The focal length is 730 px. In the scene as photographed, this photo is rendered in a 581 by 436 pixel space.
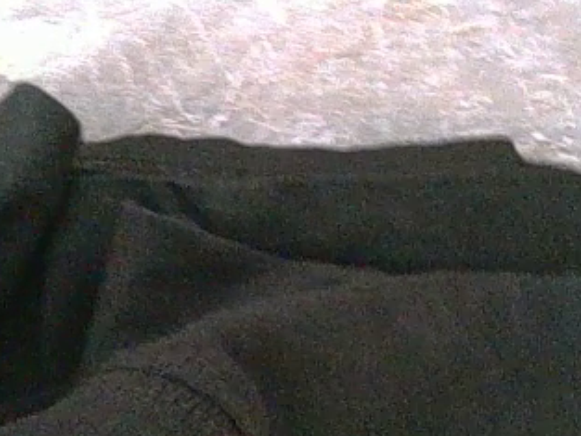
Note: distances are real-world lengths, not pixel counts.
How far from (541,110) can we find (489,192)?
3.1cm

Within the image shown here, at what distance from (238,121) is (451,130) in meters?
0.059

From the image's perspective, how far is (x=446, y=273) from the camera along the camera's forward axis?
0.164 meters

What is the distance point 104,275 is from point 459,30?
11.6 cm

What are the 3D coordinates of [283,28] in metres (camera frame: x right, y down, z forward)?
(-0.002, -0.054, 0.211)

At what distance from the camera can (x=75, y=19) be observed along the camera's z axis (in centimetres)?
22.2

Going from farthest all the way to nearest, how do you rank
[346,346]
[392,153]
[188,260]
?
[392,153]
[188,260]
[346,346]

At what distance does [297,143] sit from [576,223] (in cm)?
7.6

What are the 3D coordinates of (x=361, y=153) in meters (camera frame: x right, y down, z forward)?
(0.019, -0.017, 0.199)

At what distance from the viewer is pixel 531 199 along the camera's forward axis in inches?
7.20

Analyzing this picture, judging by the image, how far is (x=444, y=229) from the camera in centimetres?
18.3

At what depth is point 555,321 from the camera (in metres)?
0.162

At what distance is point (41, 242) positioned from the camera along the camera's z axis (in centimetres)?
18.5

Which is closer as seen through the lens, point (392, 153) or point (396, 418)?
point (396, 418)

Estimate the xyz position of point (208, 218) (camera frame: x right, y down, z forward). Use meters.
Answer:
(-0.021, 0.000, 0.186)

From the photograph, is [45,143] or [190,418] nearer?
[190,418]

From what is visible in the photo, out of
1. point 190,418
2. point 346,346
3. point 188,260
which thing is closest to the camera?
point 190,418

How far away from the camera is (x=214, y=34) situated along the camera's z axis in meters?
0.214

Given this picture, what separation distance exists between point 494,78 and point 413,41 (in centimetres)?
2.4

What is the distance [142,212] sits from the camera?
0.180m

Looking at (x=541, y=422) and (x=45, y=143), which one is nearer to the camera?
(x=541, y=422)

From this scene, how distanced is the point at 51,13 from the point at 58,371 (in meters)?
0.112

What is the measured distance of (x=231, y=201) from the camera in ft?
0.608
